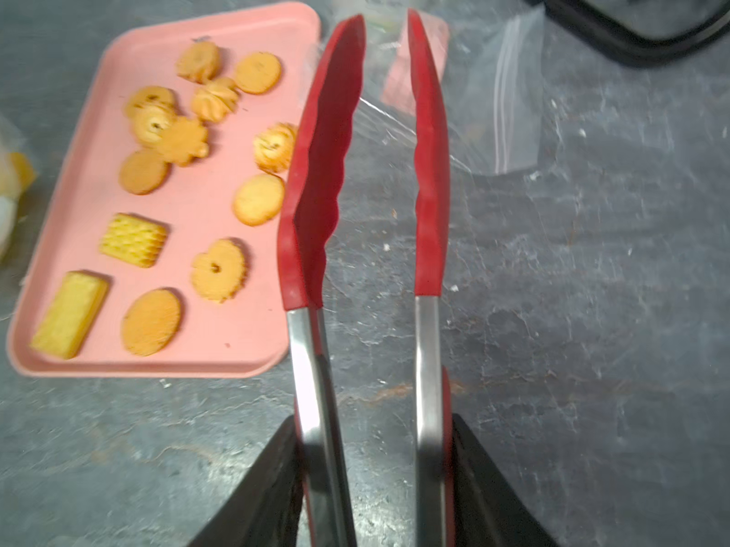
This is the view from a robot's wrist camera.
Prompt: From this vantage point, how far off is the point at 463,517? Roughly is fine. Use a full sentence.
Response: The z-distance from the camera to the point at 463,517 is 7 centimetres.

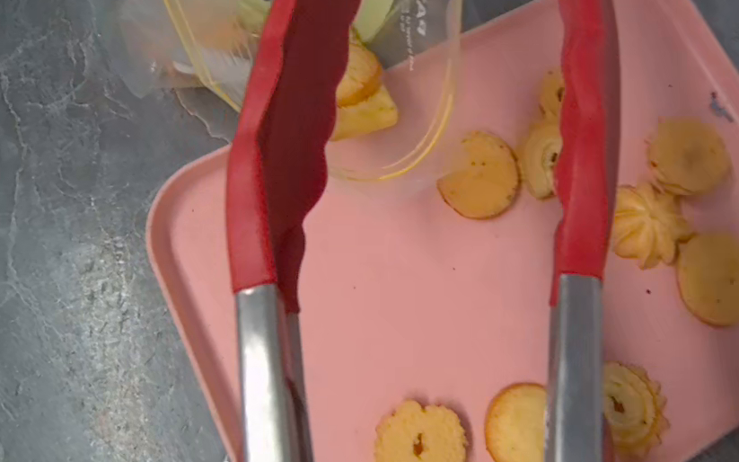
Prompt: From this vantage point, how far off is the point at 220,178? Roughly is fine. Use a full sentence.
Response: The z-distance from the camera to the point at 220,178 is 31 centimetres.

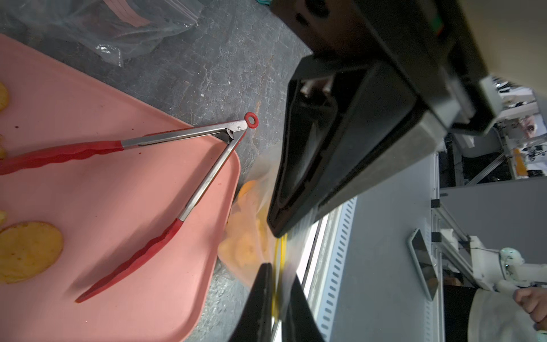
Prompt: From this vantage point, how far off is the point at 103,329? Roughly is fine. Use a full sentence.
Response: The z-distance from the camera to the point at 103,329 is 17 centimetres.

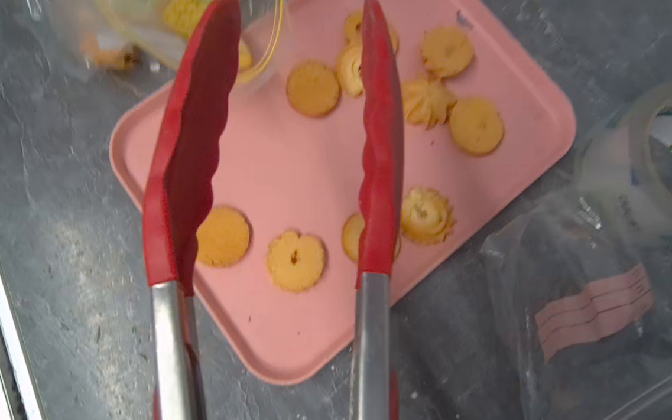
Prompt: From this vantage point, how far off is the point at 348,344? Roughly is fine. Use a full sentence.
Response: The z-distance from the camera to the point at 348,344 is 28 centimetres.

